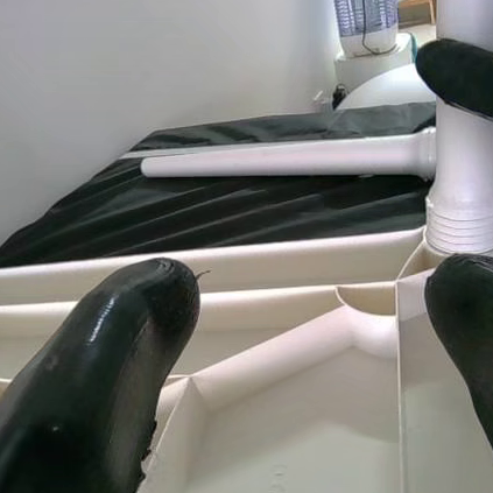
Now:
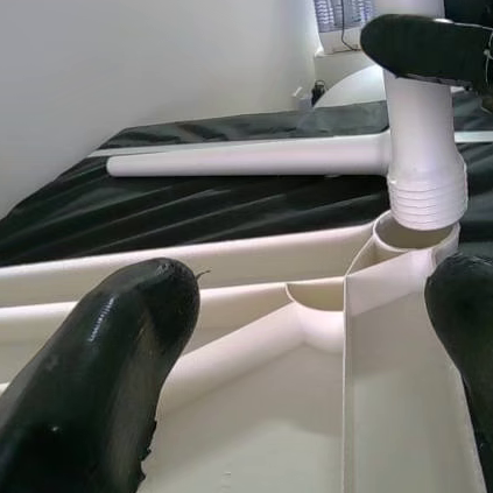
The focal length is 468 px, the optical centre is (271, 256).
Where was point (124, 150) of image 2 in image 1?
[157, 152]
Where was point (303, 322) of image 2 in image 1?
[354, 325]
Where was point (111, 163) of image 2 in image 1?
[145, 164]
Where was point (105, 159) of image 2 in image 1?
[139, 160]
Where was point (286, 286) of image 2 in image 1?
[336, 289]
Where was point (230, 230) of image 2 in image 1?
[267, 230]
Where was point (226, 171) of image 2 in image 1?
[260, 172]
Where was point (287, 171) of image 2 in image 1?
[322, 173]
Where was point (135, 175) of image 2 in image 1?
[168, 176]
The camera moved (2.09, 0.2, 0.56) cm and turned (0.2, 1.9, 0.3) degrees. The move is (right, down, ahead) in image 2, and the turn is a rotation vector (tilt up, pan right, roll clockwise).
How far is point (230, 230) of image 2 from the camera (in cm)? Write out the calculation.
Same point in image 1: (267, 230)
Lens distortion: small
Corrected for the turn = (267, 230) rotated by (-0.2, -1.9, -0.3) degrees = (251, 232)
Shift in x = 251 − 230 = 21 px
Pixels from centre = 251 − 271 = -20 px
Depth = (focal length × move right − pixels from centre × move ahead) / shift = (468 × 2.09 − (-20) × 0.56) / 21 = (978.12 − (-11.2)) / 21 = 989.32 / 21 = 47.1 cm
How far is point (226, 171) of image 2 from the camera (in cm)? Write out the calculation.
Same point in image 1: (260, 172)
Lens distortion: small
Corrected for the turn = (260, 172) rotated by (-0.2, -1.9, -0.3) degrees = (244, 174)
Shift in x = 244 − 226 = 18 px
Pixels from centre = 244 − 271 = -27 px
Depth = (focal length × move right − pixels from centre × move ahead) / shift = (468 × 2.09 − (-27) × 0.56) / 18 = (978.12 − (-15.12)) / 18 = 993.24 / 18 = 55.2 cm
